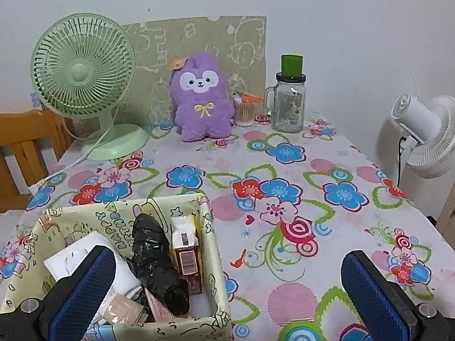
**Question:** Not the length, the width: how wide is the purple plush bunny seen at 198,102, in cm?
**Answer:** Approximately 13.4 centimeters.

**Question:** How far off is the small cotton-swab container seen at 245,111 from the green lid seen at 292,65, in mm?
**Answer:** Around 168 millimeters, point to point.

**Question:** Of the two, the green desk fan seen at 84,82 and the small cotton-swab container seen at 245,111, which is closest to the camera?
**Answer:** Should be the green desk fan.

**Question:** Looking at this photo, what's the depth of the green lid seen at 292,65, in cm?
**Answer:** It's 58.4 centimeters away.

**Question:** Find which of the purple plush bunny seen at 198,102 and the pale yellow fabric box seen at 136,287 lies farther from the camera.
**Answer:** I think the purple plush bunny.

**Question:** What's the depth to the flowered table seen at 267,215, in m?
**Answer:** Estimated at 0.403 meters.

